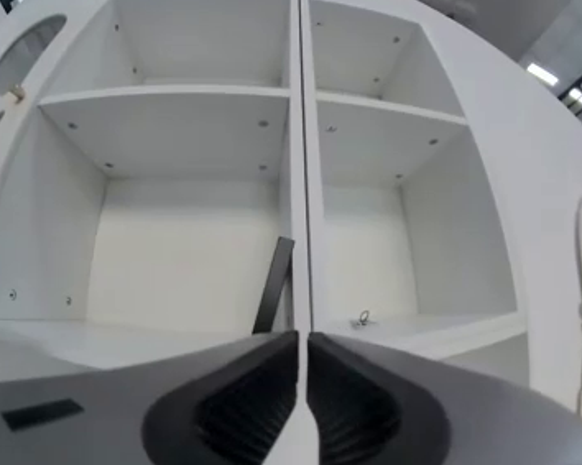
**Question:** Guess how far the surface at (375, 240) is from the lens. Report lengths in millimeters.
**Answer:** About 500 mm.

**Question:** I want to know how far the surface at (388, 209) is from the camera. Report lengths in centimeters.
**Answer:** About 52.2 cm.

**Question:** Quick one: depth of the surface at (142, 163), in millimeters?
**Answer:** About 430 mm.

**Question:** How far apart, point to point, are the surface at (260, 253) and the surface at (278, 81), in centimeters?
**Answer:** About 44.8 cm.

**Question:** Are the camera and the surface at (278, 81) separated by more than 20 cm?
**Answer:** Yes.

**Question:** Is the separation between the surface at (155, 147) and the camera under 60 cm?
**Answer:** Yes.

